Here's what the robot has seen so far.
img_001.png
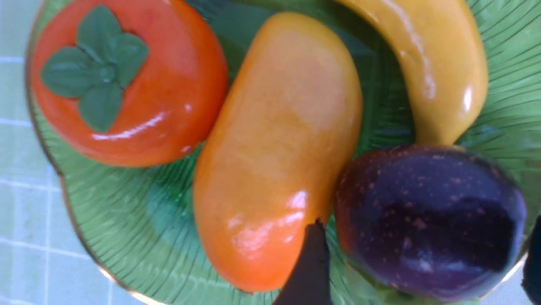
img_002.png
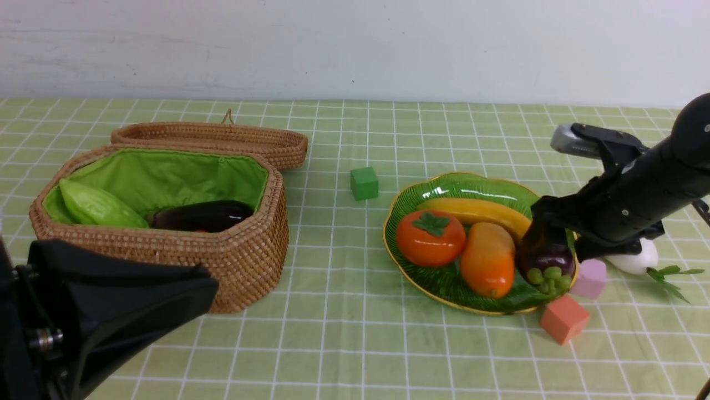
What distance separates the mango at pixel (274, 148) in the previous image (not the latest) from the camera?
approximately 13.9 cm
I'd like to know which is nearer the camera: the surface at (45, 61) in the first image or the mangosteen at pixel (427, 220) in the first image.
the mangosteen at pixel (427, 220) in the first image
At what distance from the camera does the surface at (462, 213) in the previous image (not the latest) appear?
approximately 10.5 cm
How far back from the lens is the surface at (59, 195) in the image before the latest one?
approximately 25.5 cm
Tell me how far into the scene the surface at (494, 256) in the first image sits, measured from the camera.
approximately 10.5 cm
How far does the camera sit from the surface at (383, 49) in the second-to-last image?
approximately 18.6 cm
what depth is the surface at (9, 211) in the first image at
approximately 26.7 cm
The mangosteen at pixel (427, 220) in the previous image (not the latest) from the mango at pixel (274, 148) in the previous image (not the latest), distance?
approximately 5.7 cm
